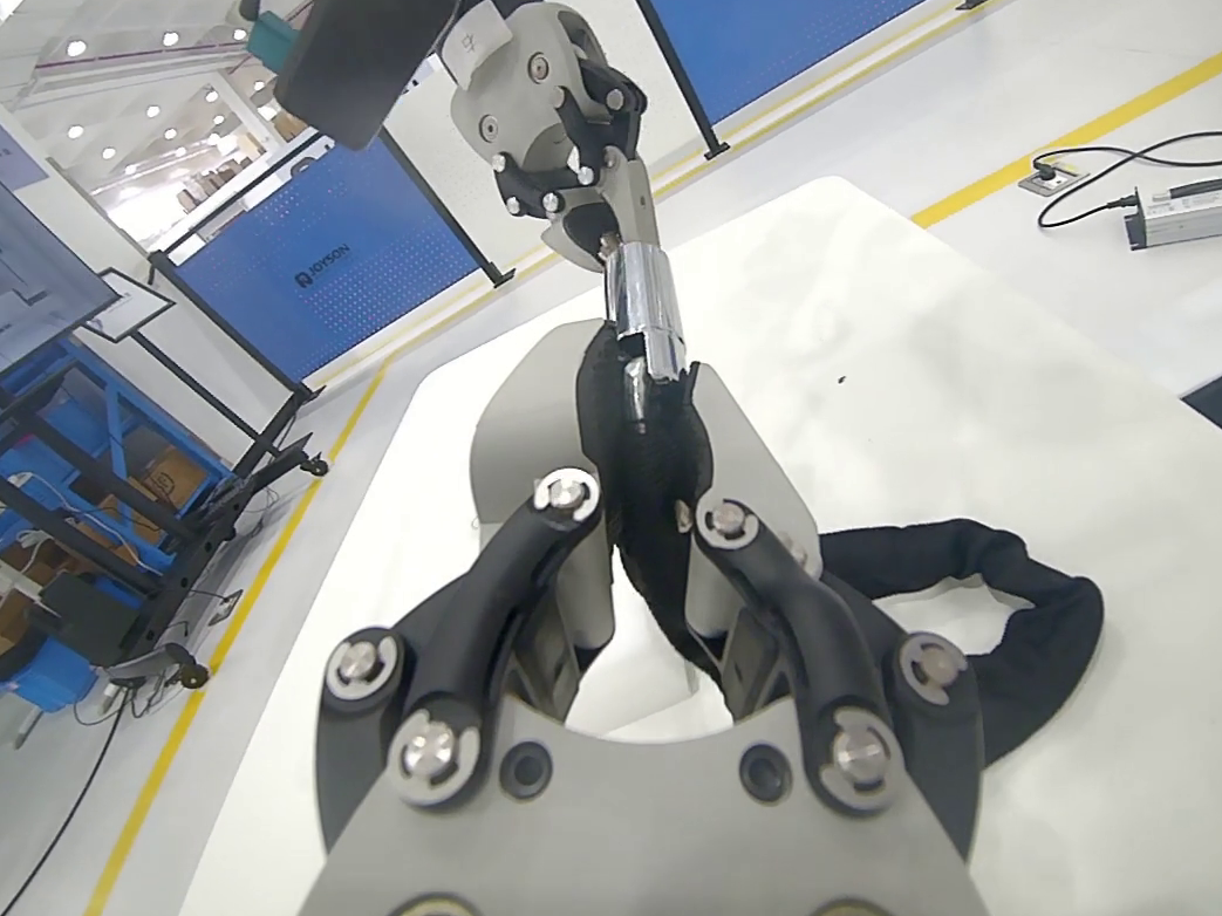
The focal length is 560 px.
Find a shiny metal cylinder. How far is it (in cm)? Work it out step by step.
Pixel: (643, 309)
Endpoints: (610, 319), (678, 305)
Apparent size = √((678 − 610)² + (319 − 305)²) = 69 px
True size ≈ 1.6 cm
Distance = focal length × true size ÷ apparent size = 560 × 1.6 ÷ 69 = 13.0 cm
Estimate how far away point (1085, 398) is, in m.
0.28
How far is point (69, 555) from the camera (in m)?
2.02
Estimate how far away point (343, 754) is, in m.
0.06
